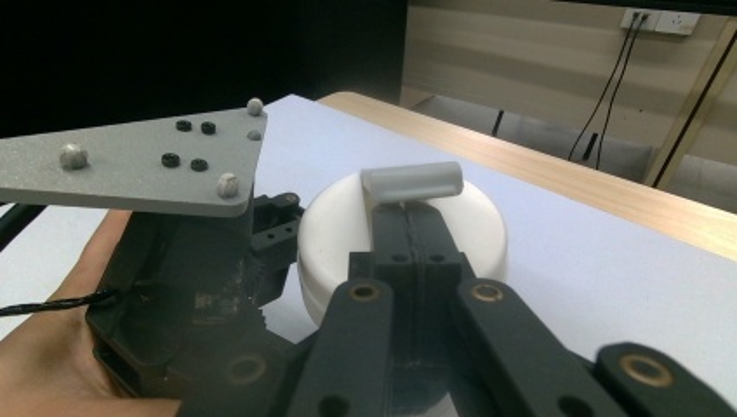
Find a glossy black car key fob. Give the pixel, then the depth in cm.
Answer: No glossy black car key fob visible
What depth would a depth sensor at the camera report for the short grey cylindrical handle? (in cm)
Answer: 11.2 cm
